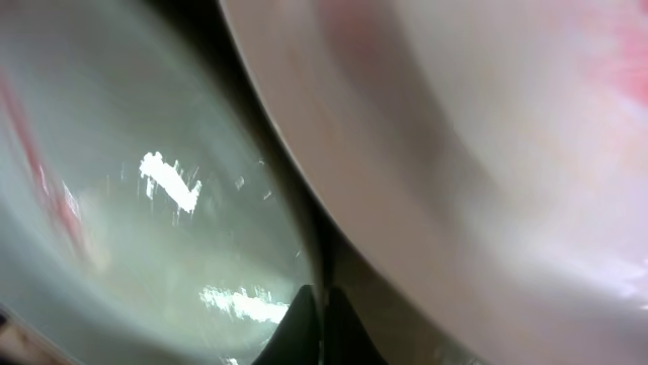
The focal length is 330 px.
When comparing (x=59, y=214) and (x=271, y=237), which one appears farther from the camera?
(x=59, y=214)

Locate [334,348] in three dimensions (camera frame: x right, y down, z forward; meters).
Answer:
(0.003, 0.032, 0.062)

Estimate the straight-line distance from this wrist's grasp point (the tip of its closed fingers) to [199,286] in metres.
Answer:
0.060

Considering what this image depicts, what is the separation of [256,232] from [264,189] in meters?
0.017

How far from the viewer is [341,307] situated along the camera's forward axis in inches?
3.02

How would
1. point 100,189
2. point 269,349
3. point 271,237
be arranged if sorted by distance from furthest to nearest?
1. point 100,189
2. point 271,237
3. point 269,349

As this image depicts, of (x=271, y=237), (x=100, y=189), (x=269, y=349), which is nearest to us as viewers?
(x=269, y=349)

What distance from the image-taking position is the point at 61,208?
0.462ft

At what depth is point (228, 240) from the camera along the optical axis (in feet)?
0.388

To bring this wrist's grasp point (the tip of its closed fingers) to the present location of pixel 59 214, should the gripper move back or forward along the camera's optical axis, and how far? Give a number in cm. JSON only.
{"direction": "forward", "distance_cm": 4.7}

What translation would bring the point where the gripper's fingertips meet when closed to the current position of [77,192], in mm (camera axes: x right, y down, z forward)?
(-102, -30, 41)

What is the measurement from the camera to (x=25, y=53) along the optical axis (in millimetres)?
113

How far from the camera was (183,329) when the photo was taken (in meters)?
0.144

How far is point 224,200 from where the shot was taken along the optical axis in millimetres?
114

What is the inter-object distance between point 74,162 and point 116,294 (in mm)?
62

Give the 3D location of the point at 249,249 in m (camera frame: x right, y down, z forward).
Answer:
(-0.025, 0.024, 0.116)

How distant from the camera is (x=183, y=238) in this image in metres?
0.127

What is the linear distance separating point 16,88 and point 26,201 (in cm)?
5.0

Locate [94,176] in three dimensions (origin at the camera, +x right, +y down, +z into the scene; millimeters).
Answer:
(-91, -2, 131)

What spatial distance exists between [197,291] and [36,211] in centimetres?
8.2

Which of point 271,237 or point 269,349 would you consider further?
point 271,237

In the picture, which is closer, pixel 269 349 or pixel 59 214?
pixel 269 349

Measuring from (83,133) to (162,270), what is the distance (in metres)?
0.061

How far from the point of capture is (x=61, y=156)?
13.1 centimetres

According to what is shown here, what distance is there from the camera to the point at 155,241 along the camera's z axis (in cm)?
13.2

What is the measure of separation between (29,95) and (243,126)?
8.7 centimetres
